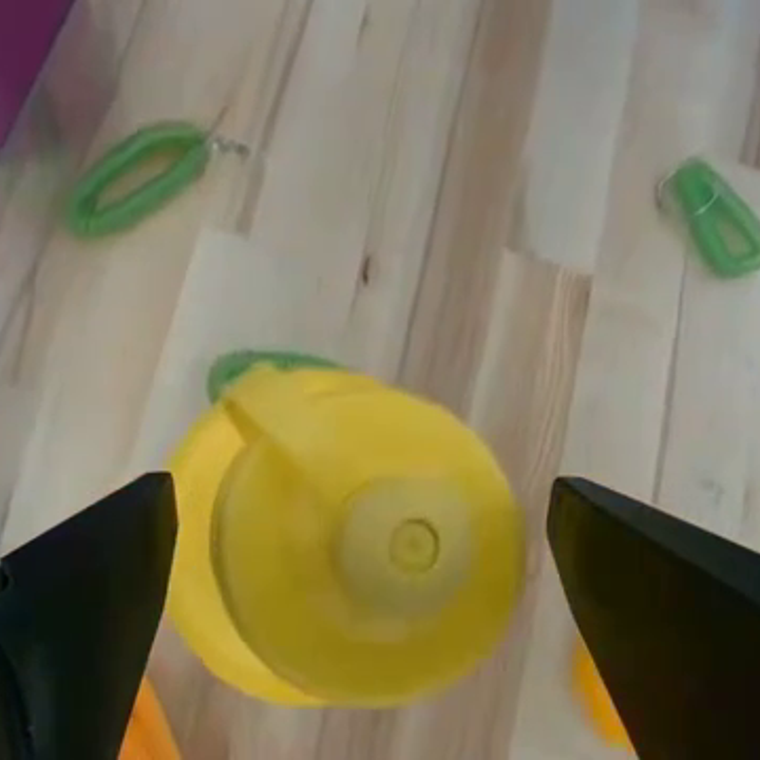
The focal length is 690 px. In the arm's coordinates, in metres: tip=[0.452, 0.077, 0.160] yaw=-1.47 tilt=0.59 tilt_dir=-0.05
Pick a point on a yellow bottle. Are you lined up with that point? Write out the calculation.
Yellow bottle: at (351, 549)
Going straight down, the gripper lands at: (373, 505)
Offset right in the picture ≈ -0.006 m
Offset up in the picture ≈ -0.006 m
Picture right, in the arm's axes = (cos(yaw), sin(yaw)) = (cos(-1.47), sin(-1.47)) = (0.101, -0.995)
Picture up, in the arm's axes = (-sin(yaw), cos(yaw)) = (0.995, 0.101)
Move = offset right × picture right + offset up × picture up = -0.006 × (0.101, -0.995) + (-0.006) × (0.995, 0.101) = (-0.007, 0.005) m
New position = tip + move = (0.452, 0.077) + (-0.007, 0.005) = (0.445, 0.082) m
Length of the move = √((-0.007)² + 0.005²) = 0.009 m
Lined up (within 0.02 m)? 0.009 < 0.02, so yes
